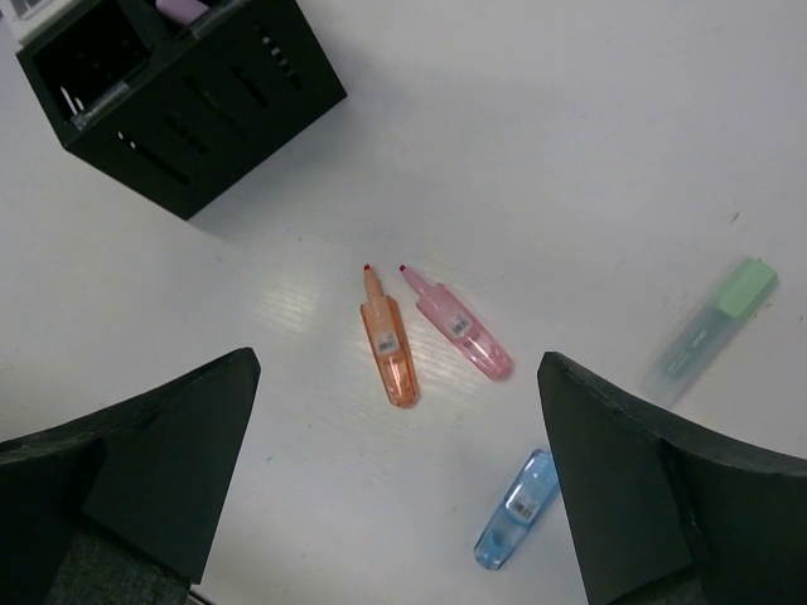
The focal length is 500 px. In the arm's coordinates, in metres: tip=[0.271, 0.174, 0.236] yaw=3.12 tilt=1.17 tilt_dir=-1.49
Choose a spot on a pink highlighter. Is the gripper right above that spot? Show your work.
Pink highlighter: at (441, 308)
Spot straight below the gripper: (481, 411)
Gap right in the image ≈ -0.025 m
Gap up in the image ≈ 0.073 m
Image right, in the arm's axes = (cos(yaw), sin(yaw)) = (cos(3.12), sin(3.12)) = (-1.000, 0.022)
Image up, in the arm's axes = (-sin(yaw), cos(yaw)) = (-0.022, -1.000)
Move = gap right · image right + gap up · image up = -0.025 · (-1.000, 0.022) + 0.073 · (-0.022, -1.000) = (0.023, -0.074) m
Goal = tip + move = (0.271, 0.174) + (0.023, -0.074) = (0.294, 0.100) m
Distance to move = √(0.023² + (-0.074)²) = 0.077 m
Lined up (within 0.02 m)? 0.077 ≥ 0.02, so no
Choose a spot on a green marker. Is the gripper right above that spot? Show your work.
Green marker: at (747, 289)
Spot straight below the gripper: (481, 411)
Gap right in the image ≈ 0.178 m
Gap up in the image ≈ 0.074 m
Image right, in the arm's axes = (cos(yaw), sin(yaw)) = (cos(3.12), sin(3.12)) = (-1.000, 0.022)
Image up, in the arm's axes = (-sin(yaw), cos(yaw)) = (-0.022, -1.000)
Move = gap right · image right + gap up · image up = 0.178 · (-1.000, 0.022) + 0.074 · (-0.022, -1.000) = (-0.180, -0.070) m
Goal = tip + move = (0.271, 0.174) + (-0.180, -0.070) = (0.091, 0.104) m
Distance to move = √((-0.180)² + (-0.070)²) = 0.193 m
Lined up (within 0.02 m)? 0.193 ≥ 0.02, so no
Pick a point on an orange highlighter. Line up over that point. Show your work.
Orange highlighter: at (380, 311)
Spot straight below the gripper: (481, 411)
Gap right in the image ≈ -0.072 m
Gap up in the image ≈ 0.073 m
Image right, in the arm's axes = (cos(yaw), sin(yaw)) = (cos(3.12), sin(3.12)) = (-1.000, 0.022)
Image up, in the arm's axes = (-sin(yaw), cos(yaw)) = (-0.022, -1.000)
Move = gap right · image right + gap up · image up = -0.072 · (-1.000, 0.022) + 0.073 · (-0.022, -1.000) = (0.070, -0.075) m
Goal = tip + move = (0.271, 0.174) + (0.070, -0.075) = (0.341, 0.099) m
Distance to move = √(0.070² + (-0.075)²) = 0.103 m
Lined up to begin with (within 0.02 m)? 0.103 ≥ 0.02, so no
